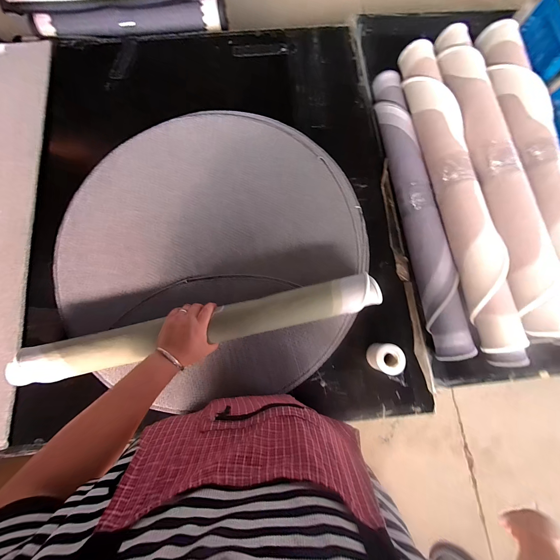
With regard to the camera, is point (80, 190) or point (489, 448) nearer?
point (80, 190)

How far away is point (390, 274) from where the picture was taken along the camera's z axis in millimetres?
622

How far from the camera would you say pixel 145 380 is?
408mm

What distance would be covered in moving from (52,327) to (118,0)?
1.29 m

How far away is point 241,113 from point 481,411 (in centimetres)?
202.0

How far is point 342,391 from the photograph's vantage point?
1.838 ft

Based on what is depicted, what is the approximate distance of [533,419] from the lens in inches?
53.28

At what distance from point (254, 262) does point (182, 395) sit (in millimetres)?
350

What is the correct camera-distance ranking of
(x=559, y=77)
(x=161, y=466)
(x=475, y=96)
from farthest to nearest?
(x=559, y=77)
(x=475, y=96)
(x=161, y=466)

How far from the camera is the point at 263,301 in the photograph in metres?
0.51

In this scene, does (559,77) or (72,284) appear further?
(559,77)

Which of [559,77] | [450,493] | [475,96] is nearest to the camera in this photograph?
[475,96]

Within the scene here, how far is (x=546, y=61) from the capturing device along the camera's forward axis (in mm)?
696

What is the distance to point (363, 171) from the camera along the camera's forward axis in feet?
2.25

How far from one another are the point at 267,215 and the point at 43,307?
0.62 metres

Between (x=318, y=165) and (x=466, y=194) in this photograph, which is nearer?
(x=466, y=194)

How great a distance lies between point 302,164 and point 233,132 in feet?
0.73

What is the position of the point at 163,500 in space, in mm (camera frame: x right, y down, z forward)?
(-102, 193, 207)

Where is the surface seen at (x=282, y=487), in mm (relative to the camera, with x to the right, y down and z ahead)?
(2, 198, 225)

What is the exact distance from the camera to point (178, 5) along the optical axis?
1.04 meters

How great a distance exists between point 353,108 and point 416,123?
0.21 metres

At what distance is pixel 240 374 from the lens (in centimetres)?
54.2

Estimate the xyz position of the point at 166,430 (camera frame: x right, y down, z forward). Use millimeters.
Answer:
(-137, 183, 286)
